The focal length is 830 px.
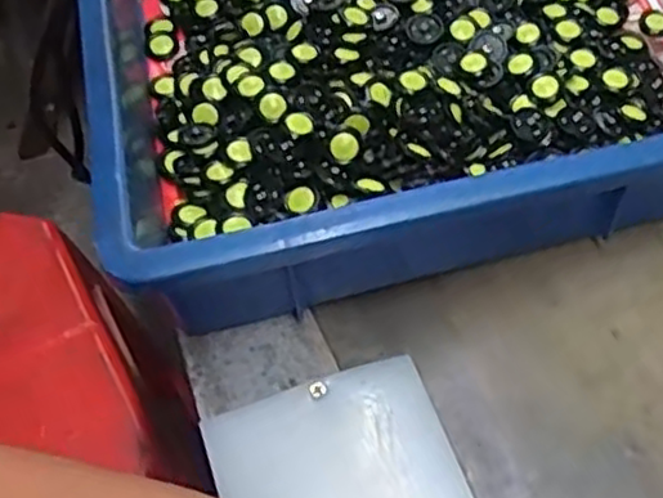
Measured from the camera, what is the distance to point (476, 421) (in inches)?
13.85

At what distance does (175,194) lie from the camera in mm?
420

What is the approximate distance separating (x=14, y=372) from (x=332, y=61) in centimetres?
31.3

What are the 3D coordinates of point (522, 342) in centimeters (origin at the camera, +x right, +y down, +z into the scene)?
(8.6, 4.2, 36.7)

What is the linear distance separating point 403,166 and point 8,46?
4.128ft

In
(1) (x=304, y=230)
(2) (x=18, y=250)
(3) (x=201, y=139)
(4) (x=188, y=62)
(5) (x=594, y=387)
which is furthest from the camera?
(2) (x=18, y=250)

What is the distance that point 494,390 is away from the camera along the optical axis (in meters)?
0.358

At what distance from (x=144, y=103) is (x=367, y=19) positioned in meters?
0.130

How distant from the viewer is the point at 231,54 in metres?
0.452

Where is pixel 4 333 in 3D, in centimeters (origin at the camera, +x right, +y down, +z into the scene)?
(-22.4, 5.7, 59.9)

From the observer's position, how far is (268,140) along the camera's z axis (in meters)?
0.408

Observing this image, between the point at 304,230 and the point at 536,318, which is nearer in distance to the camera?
the point at 304,230

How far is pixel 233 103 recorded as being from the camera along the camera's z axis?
42.6 cm

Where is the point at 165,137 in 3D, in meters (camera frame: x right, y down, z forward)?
(-0.084, -0.058, 0.434)

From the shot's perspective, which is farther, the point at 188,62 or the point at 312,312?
the point at 188,62

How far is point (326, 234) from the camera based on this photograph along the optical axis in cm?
32.3

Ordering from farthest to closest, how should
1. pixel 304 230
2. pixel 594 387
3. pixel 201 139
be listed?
pixel 201 139, pixel 594 387, pixel 304 230

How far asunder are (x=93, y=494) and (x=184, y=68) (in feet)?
0.839

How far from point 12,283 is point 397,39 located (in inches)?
13.57

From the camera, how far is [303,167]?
0.395m

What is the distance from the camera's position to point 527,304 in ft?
1.236

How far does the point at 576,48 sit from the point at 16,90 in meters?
1.096

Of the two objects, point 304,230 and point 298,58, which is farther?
point 298,58
